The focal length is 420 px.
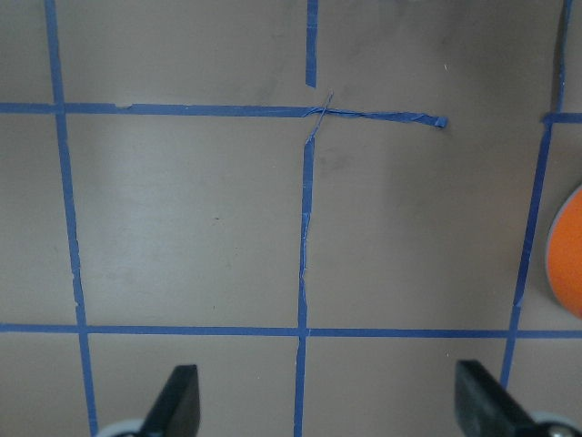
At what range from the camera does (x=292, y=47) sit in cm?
39.7

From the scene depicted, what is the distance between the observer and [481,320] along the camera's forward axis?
1.522 feet

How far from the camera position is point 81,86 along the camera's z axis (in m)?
0.403

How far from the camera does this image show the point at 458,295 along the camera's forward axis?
457 millimetres

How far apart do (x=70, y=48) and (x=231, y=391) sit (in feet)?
1.288

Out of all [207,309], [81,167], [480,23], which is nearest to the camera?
[480,23]

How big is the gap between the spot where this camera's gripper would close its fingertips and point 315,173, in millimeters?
284

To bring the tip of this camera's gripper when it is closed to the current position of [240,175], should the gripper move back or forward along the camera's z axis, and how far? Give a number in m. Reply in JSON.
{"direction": "forward", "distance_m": 0.264}

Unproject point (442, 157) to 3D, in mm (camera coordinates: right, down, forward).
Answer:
(150, -62, 422)

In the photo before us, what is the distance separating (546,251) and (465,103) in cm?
17.7

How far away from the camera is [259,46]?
0.397 m

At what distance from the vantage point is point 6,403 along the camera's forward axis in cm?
48.3

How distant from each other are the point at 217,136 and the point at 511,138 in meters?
0.291

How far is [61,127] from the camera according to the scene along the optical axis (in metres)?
0.412

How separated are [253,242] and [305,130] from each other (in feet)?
0.413

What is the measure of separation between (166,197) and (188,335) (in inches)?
6.11

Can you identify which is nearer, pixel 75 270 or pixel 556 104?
pixel 556 104

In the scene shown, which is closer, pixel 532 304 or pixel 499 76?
pixel 499 76

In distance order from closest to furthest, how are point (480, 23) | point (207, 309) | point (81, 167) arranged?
point (480, 23), point (81, 167), point (207, 309)

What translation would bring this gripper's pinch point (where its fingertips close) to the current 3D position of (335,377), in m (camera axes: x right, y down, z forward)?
(0.036, 0.120, 0.318)

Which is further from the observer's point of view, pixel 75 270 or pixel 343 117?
pixel 75 270

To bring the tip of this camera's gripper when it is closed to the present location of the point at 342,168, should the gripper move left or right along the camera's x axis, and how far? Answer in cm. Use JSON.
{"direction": "right", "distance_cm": 3.8}

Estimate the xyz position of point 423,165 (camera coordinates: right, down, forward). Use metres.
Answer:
(0.132, -0.055, 0.424)

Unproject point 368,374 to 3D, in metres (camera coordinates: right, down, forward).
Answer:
(0.087, 0.175, 0.477)

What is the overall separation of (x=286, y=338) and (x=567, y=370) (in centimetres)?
32.3

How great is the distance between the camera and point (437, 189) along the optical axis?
0.430 m

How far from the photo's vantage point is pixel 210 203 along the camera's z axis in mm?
431
